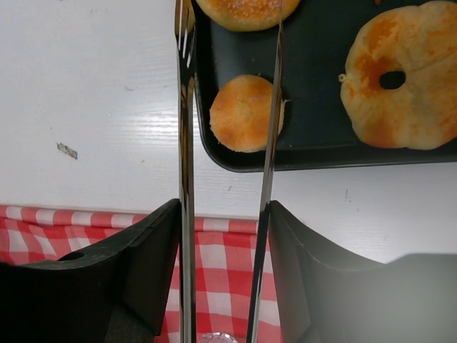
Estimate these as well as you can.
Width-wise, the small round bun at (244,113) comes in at 5.4 cm.
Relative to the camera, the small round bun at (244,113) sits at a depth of 23.7 cm.
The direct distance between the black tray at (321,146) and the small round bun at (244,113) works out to 8.3 cm.
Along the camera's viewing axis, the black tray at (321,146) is 26.5 cm out.
